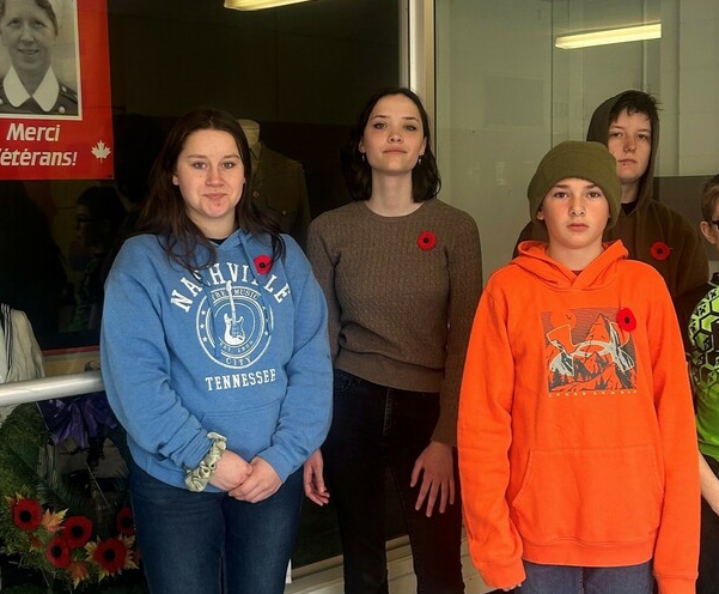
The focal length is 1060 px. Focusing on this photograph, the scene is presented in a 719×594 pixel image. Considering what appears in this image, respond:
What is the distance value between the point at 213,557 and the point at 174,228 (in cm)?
64

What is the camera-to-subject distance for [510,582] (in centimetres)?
201

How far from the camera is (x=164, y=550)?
6.58 ft

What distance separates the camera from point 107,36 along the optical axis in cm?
245

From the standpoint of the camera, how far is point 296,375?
211 centimetres

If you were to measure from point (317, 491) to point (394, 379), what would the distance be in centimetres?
32

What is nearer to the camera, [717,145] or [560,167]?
[560,167]

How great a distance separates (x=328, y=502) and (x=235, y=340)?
884mm

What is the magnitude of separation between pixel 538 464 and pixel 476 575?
4.23 feet

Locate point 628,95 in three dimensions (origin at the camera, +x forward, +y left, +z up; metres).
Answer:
(2.74, -0.69, 0.52)

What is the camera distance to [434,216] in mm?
2377

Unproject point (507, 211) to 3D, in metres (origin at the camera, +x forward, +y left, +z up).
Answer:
(3.30, -0.46, 0.27)

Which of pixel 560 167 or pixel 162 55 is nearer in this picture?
pixel 560 167

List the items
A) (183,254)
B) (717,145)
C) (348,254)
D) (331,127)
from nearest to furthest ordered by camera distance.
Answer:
(183,254)
(348,254)
(331,127)
(717,145)

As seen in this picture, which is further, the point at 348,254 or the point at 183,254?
the point at 348,254

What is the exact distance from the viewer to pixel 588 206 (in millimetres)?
2040

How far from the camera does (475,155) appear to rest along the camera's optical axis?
126 inches

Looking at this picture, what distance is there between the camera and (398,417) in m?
2.34

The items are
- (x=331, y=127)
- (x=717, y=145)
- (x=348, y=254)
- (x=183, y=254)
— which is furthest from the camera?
(x=717, y=145)

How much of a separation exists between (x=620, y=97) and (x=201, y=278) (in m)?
1.31

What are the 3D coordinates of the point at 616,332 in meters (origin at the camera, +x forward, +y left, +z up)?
(2.03, -0.49, -0.07)

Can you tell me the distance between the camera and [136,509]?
2.07 meters

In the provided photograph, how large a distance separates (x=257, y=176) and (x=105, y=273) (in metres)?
0.49
